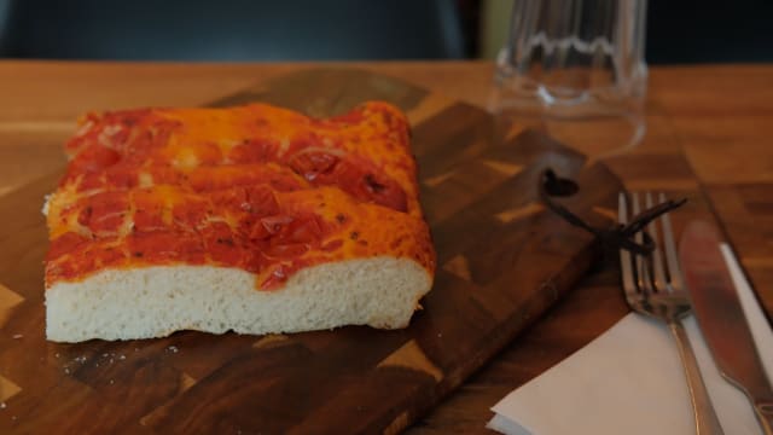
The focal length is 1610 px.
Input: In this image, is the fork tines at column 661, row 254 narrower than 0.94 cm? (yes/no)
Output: no
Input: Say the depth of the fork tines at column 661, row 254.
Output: roughly 62.0 cm
